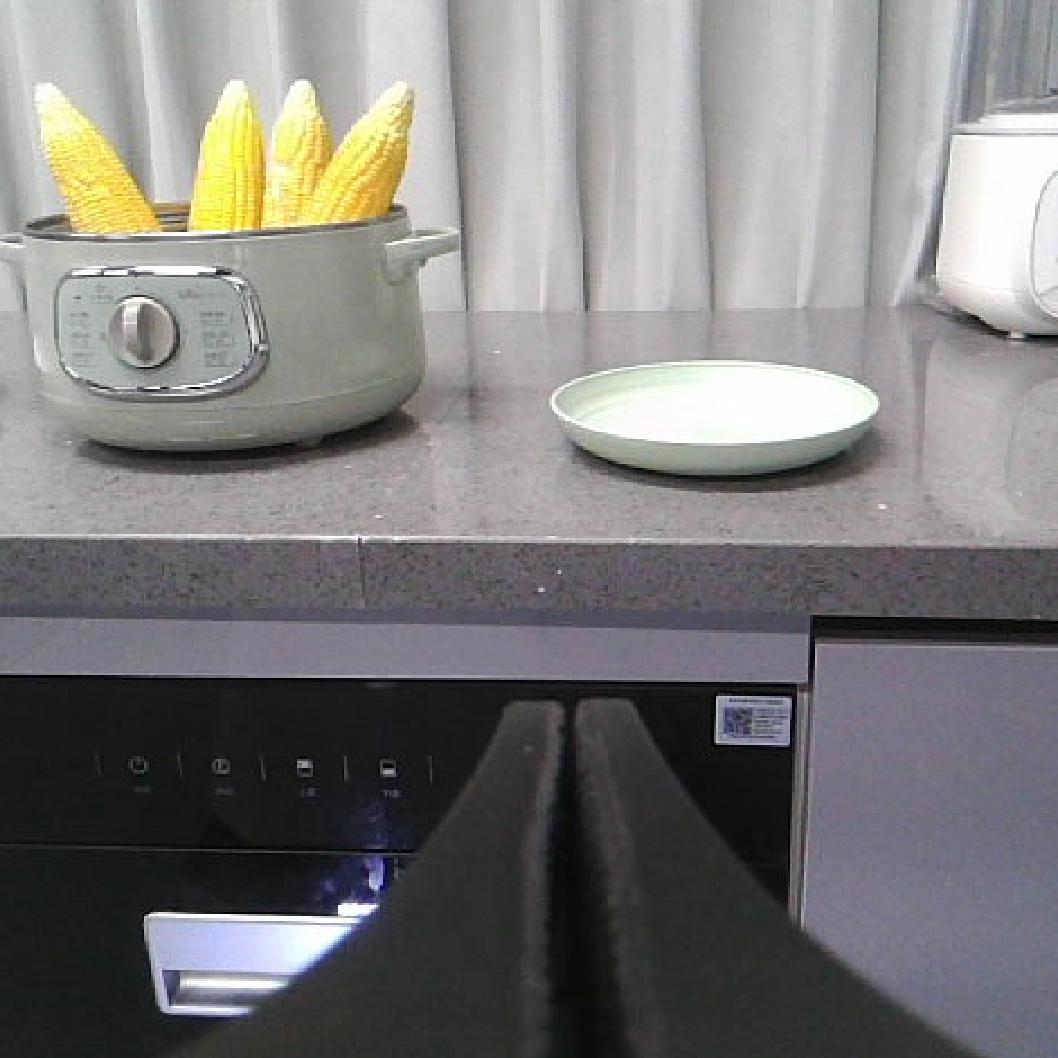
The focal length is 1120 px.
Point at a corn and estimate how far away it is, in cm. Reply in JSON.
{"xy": [228, 160], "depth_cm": 78.1}
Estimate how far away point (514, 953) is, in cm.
7.2
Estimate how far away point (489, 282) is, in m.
1.157
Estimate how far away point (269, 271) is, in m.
0.629
